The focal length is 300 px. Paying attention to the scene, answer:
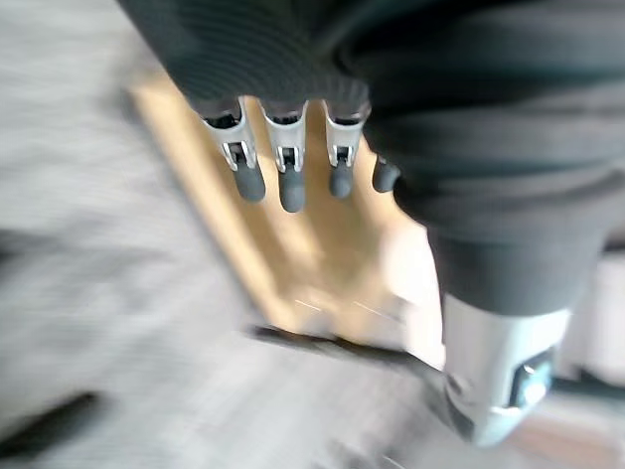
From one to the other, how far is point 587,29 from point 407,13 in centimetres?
2.1

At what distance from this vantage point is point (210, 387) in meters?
0.67

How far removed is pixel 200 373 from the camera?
654 millimetres

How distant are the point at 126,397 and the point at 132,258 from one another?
25.1 centimetres

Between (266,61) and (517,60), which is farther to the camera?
(266,61)

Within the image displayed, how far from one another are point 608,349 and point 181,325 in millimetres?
672

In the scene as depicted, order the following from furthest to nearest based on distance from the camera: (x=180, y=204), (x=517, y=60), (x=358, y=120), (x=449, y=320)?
(x=180, y=204) → (x=358, y=120) → (x=449, y=320) → (x=517, y=60)

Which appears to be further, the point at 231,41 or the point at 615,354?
the point at 615,354

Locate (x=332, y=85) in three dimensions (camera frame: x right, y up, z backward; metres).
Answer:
(0.005, 0.034, -0.069)

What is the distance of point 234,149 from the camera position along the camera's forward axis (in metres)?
0.14

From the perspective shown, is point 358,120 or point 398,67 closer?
point 398,67

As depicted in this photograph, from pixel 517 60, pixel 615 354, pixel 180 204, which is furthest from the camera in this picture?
pixel 180 204

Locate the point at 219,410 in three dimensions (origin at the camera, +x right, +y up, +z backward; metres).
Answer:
(-0.215, -0.406, -0.683)

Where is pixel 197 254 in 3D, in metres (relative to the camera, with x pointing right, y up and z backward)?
(-0.255, -0.045, -0.669)

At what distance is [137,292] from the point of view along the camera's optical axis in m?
0.57

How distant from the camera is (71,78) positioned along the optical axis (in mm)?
515

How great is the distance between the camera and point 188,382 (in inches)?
24.87

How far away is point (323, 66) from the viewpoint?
0.06 meters

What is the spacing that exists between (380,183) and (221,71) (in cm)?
10.3

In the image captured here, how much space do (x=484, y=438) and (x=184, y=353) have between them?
67.1 centimetres

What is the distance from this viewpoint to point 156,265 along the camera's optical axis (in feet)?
1.97

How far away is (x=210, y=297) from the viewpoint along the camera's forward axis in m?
0.69
